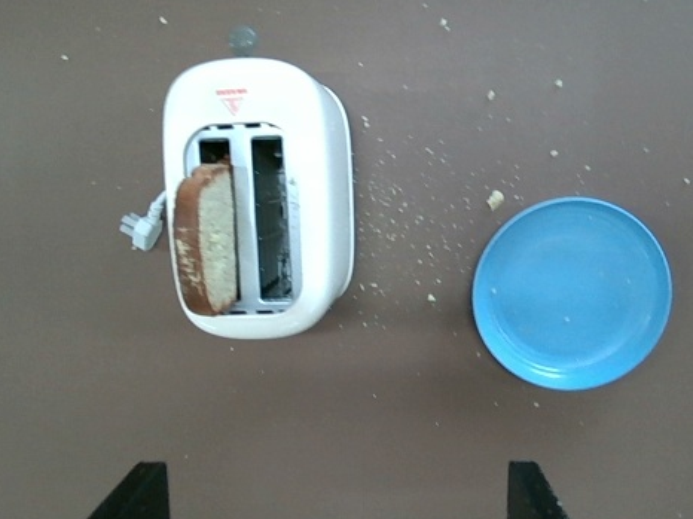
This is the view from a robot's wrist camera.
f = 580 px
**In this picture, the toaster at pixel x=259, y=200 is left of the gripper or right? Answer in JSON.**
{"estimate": "left"}

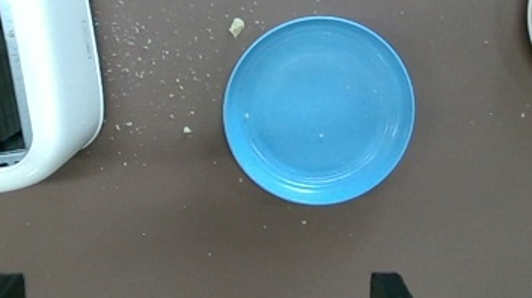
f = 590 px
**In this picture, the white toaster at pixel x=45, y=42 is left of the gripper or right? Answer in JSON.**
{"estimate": "left"}

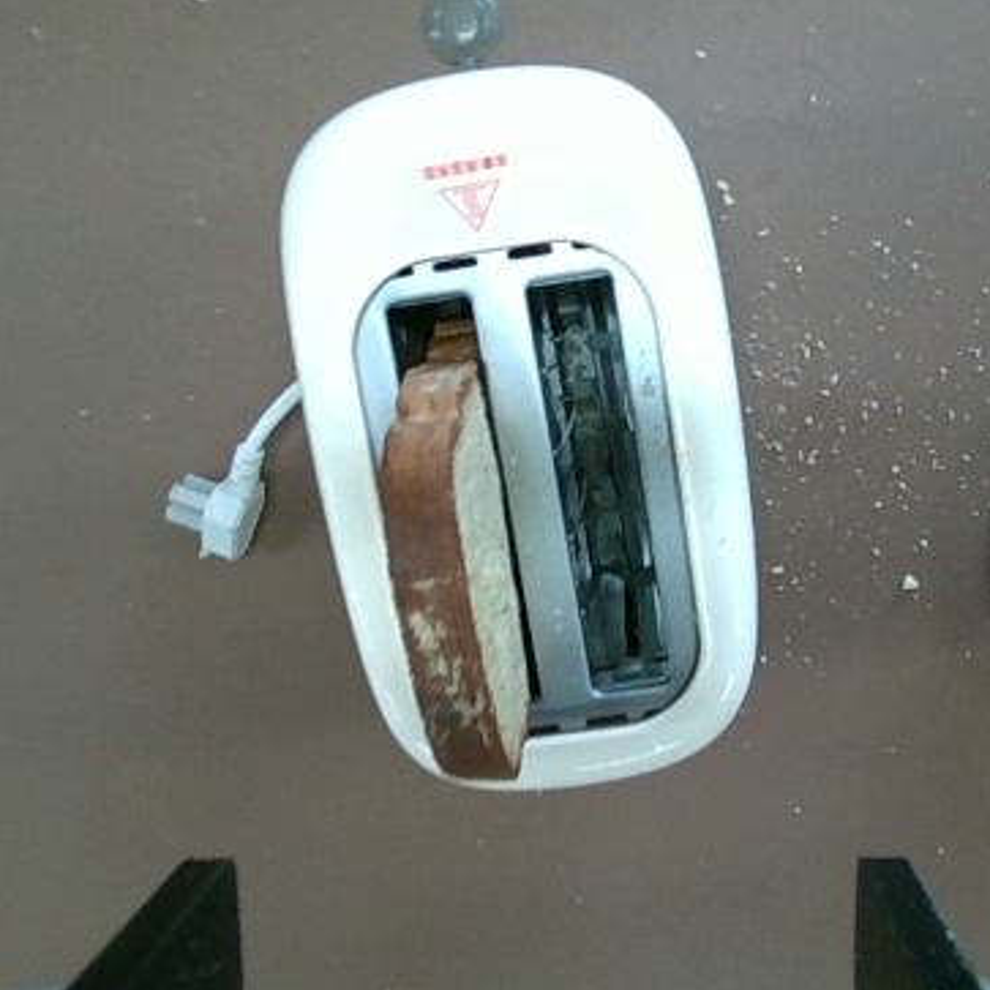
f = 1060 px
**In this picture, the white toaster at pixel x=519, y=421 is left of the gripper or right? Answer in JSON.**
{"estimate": "left"}

